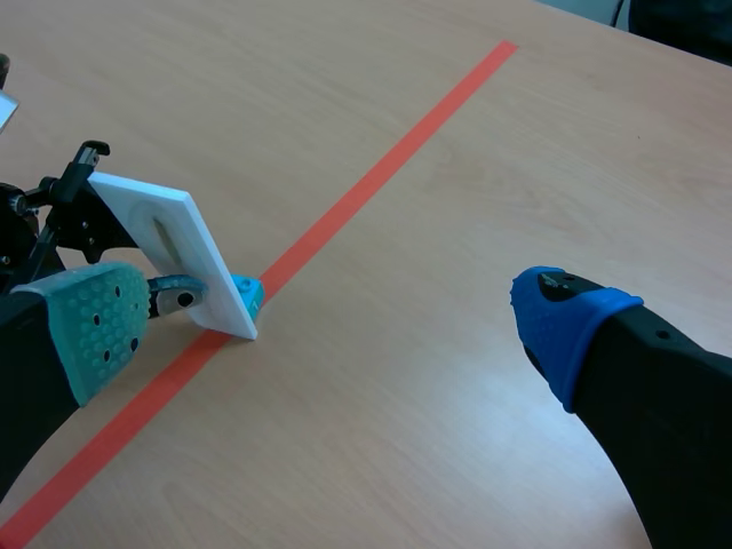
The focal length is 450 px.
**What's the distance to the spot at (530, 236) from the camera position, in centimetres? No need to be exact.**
Somewhere near 37 cm.

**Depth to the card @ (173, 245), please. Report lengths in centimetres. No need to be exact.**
It's 25 cm away.

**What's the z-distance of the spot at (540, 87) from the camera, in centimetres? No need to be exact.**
46 cm from the camera.

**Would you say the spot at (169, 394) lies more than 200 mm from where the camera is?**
Yes

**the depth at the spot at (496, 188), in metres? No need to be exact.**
It's about 0.39 m away.

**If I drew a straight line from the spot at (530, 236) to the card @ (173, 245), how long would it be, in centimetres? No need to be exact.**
Somewhere around 27 cm.

